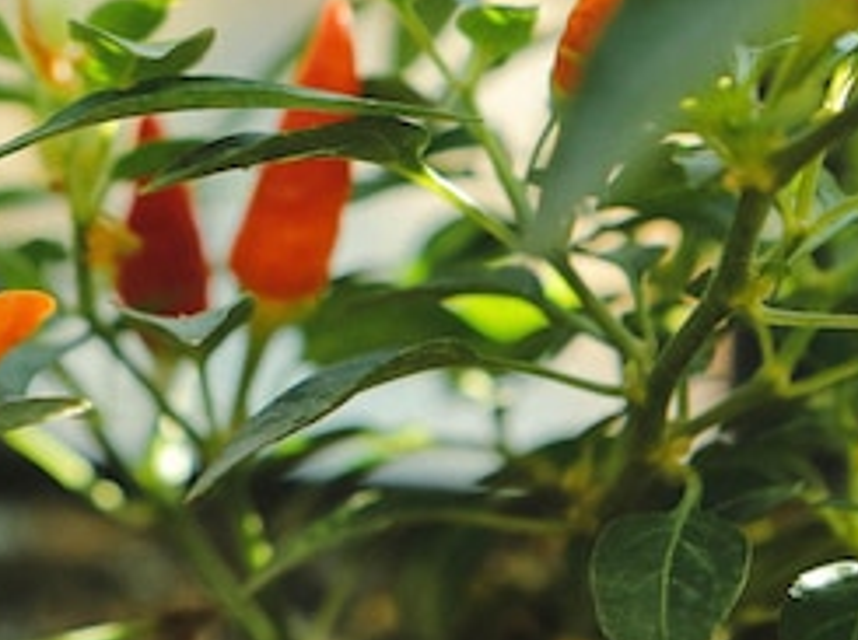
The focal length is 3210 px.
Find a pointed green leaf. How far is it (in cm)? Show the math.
Location: (327, 400)
Endpoints: (187, 494), (453, 337)
Apparent span = sqrt((453 - 187)**2 + (494 - 337)**2) = 309 px
Real span ~ 3.7 cm
Depth = focal length * real span / apparent span = 3210 * 3.7 / 309 = 38.4 cm
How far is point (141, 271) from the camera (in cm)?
44.7
